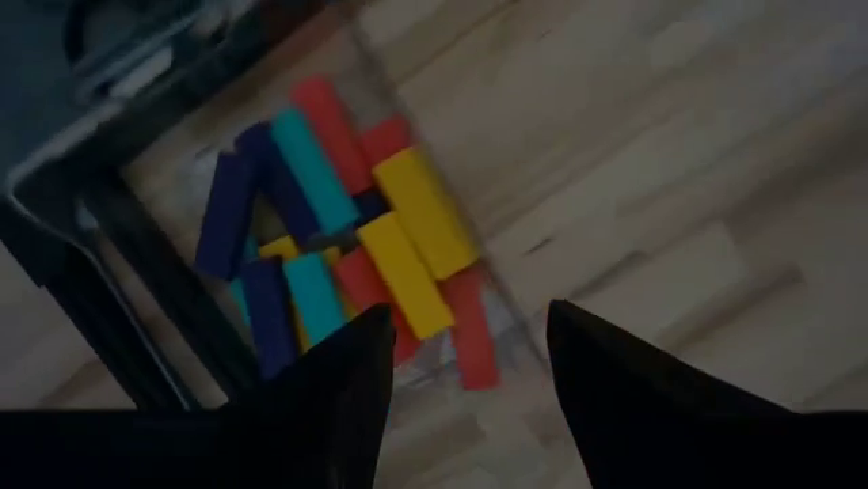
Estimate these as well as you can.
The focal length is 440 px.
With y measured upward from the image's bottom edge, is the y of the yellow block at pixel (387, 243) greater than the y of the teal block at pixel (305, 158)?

No

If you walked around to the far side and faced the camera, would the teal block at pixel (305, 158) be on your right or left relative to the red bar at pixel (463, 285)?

Right

